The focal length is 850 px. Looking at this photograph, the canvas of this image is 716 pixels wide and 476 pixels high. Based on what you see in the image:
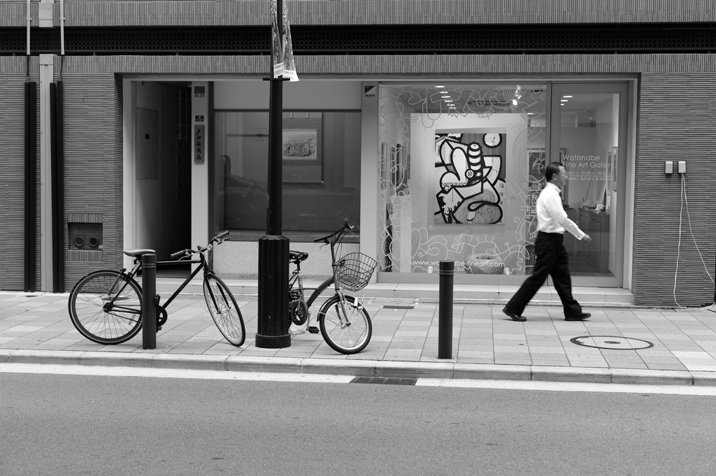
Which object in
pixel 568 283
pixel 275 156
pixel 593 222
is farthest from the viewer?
pixel 593 222

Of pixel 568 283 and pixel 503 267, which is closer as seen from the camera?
pixel 568 283

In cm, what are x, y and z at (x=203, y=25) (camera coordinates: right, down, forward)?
(-221, -305, 1214)

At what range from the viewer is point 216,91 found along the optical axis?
1331 centimetres

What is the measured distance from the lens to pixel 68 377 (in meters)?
7.82

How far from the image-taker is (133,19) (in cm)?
1224

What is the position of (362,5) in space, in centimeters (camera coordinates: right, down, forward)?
(6, -326, 1185)

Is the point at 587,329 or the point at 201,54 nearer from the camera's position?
the point at 587,329

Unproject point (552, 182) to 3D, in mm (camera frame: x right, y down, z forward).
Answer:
(2419, -697, 10539)

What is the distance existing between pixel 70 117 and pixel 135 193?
1589mm

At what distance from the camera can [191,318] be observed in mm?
10609

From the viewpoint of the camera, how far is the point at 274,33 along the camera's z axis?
857 centimetres

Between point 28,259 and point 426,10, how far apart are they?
679 centimetres

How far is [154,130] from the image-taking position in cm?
1409

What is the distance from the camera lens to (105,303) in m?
8.78

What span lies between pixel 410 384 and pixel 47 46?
8104 millimetres

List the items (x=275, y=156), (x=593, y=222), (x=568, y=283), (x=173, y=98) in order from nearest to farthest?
(x=275, y=156)
(x=568, y=283)
(x=593, y=222)
(x=173, y=98)

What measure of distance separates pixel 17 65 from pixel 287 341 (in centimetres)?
661

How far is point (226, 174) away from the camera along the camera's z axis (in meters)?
13.5

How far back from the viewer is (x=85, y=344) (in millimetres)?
8930

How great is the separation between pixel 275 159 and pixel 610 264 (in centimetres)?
603

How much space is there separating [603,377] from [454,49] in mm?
5842

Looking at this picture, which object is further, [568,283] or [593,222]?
[593,222]
